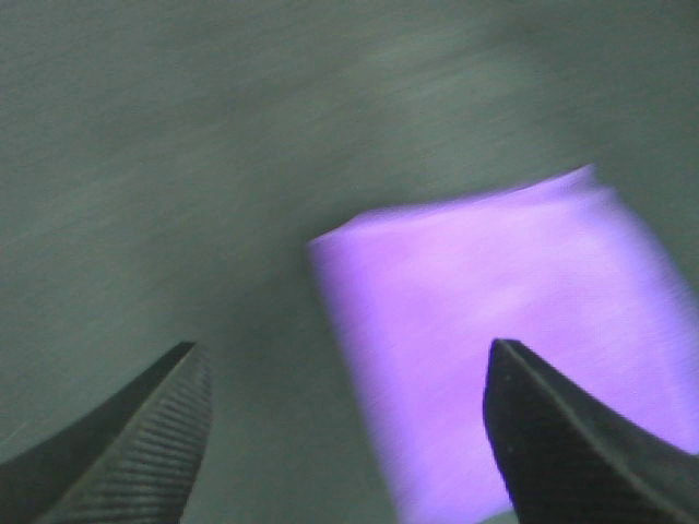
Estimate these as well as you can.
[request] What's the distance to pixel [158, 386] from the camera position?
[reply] 3.7 inches.
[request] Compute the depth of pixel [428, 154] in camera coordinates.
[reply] 10.7 inches.
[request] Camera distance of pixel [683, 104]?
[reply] 11.0 inches.
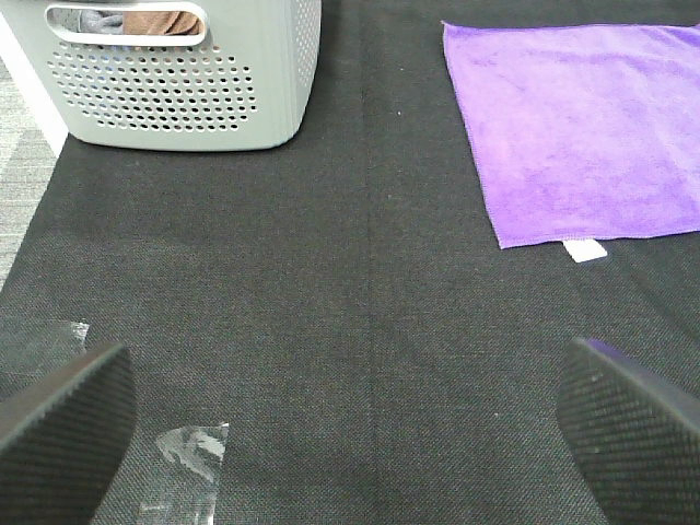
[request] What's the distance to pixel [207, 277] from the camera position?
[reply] 14.9 inches.
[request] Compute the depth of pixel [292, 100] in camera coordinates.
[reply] 17.1 inches.
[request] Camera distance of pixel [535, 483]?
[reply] 11.7 inches.
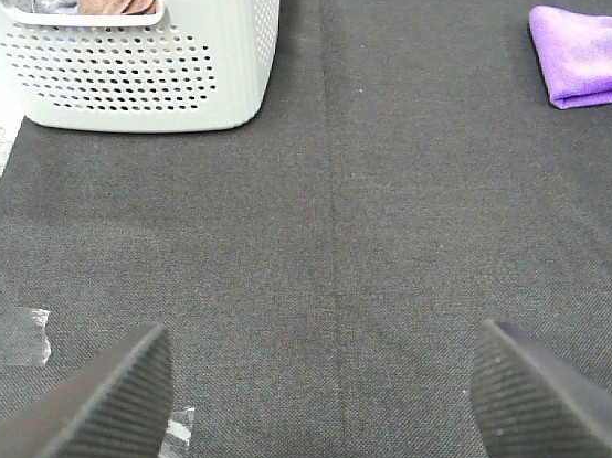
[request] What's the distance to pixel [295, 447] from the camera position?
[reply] 12.0 inches.
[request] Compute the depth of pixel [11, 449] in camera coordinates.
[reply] 2.9 inches.
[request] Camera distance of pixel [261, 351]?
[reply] 13.3 inches.
